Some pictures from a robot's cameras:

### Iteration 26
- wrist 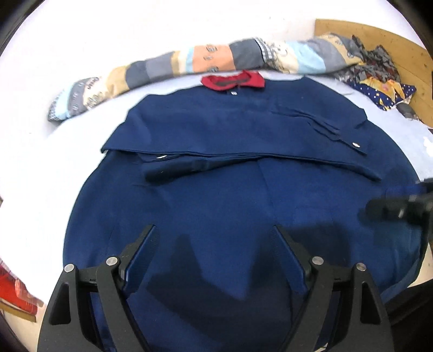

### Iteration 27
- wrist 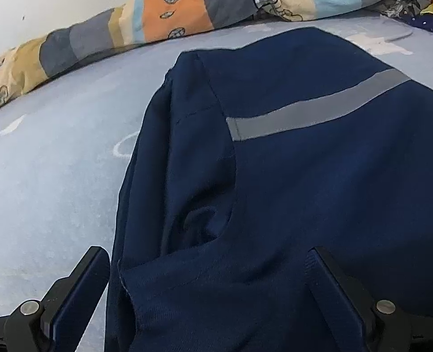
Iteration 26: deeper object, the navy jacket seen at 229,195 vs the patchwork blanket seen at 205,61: The patchwork blanket.
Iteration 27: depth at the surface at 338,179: 6 inches.
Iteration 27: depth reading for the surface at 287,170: 6 inches.
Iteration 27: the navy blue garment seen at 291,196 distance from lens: 6 inches.
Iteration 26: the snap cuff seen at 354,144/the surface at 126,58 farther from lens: The surface at 126,58.
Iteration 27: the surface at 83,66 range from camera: 26 inches.
